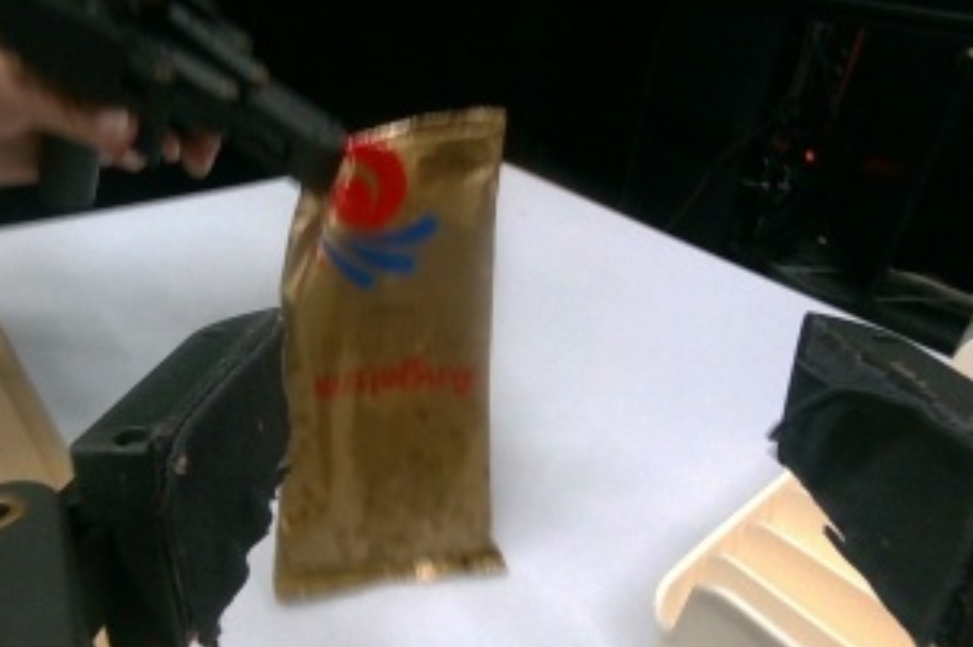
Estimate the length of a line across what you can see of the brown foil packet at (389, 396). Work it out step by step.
Real size ≈ 18.4 cm
Opposite edges: (388, 578), (392, 124)
Size in pixels = √((392 - 388)² + (578 - 124)²) = 454 px
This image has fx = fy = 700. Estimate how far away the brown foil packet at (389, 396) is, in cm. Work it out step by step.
Distance = focal length · real size / size in pixels = 700 · 18.4 / 454 = 28.4 cm
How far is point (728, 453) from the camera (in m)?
0.378
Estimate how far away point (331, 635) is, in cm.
26.9
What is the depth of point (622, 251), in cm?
59.5
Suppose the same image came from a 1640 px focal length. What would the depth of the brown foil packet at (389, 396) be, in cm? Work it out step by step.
Distance = focal length · real size / size in pixels = 1640 · 18.4 / 454 = 66.5 cm
